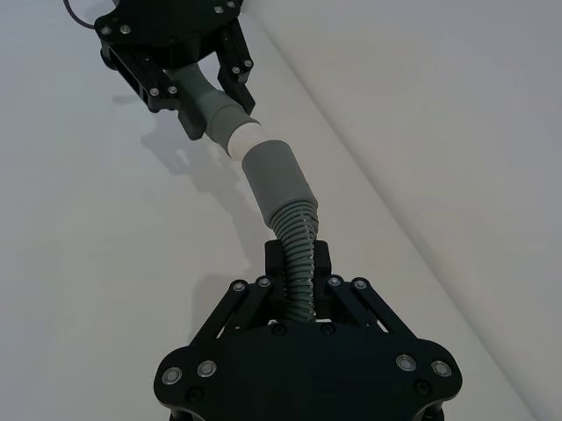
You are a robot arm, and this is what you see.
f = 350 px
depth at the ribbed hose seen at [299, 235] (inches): 6.4
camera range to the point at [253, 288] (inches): 5.8
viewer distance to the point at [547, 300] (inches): 13.4
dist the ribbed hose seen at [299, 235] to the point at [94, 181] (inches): 8.9
